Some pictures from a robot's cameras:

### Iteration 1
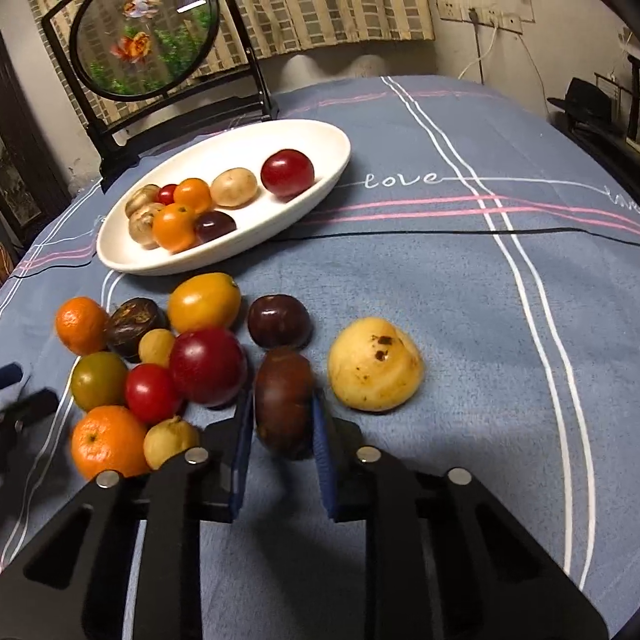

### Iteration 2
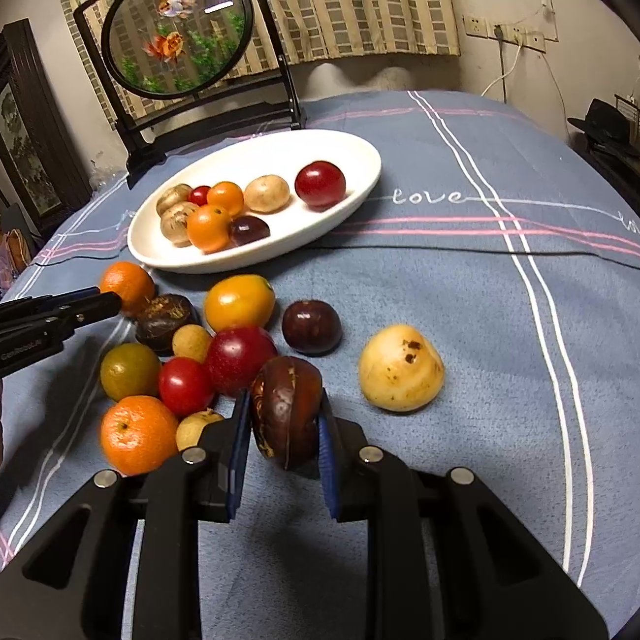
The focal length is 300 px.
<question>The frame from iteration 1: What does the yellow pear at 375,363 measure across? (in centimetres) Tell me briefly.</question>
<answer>Approximately 3.7 cm.</answer>
